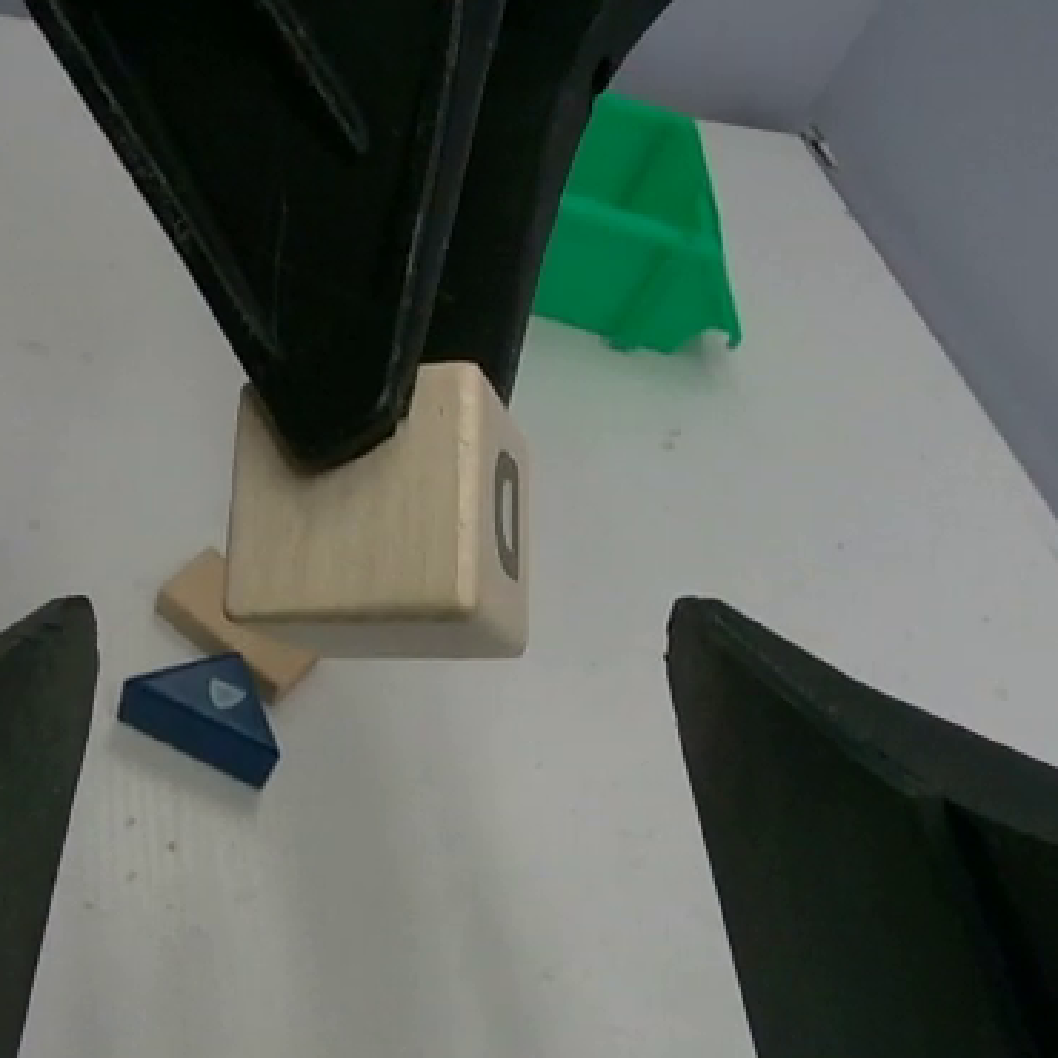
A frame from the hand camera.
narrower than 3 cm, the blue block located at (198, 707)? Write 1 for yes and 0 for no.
0
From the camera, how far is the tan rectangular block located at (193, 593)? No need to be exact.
42 cm
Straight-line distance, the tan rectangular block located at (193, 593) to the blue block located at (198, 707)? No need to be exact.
6 cm
